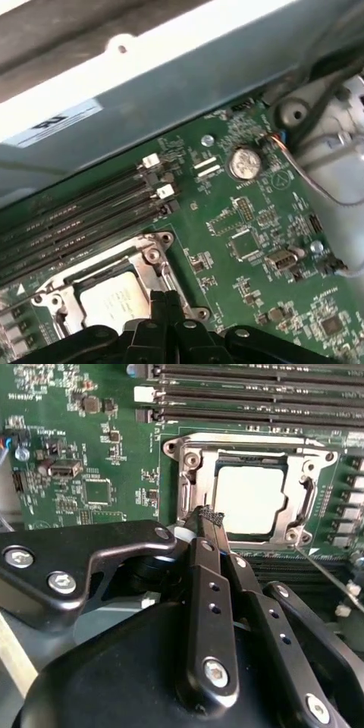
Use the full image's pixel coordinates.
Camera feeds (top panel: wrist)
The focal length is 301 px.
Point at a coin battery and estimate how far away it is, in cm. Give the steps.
Pixel: (245, 161)
Edge pixels: (232, 151), (256, 175)
Apparent size = √((256 − 232)² + (175 − 151)²) = 34 px
True size ≈ 2.2 cm
Depth = focal length × true size ÷ apparent size = 301 × 2.2 ÷ 34 = 19.5 cm
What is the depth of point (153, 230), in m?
0.200
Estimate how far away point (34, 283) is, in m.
0.200
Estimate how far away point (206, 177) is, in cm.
20.0
